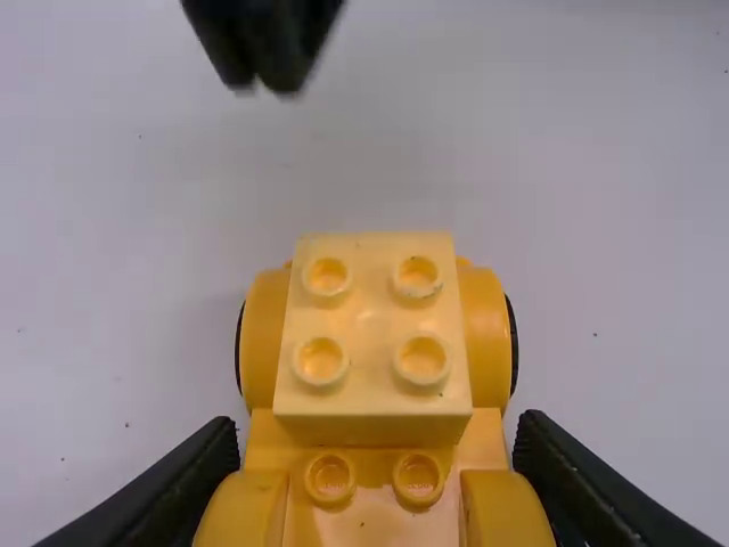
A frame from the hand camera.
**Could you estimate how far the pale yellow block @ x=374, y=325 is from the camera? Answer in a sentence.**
The pale yellow block @ x=374, y=325 sits 81 millimeters from the camera.

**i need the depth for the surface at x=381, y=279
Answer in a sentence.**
The surface at x=381, y=279 has a depth from the camera of 86 millimeters.

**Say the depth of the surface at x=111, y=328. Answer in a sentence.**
The distance from the camera to the surface at x=111, y=328 is 128 millimeters.

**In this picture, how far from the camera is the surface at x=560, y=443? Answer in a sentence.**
Seen from the camera, the surface at x=560, y=443 lies at a depth of 74 millimeters.

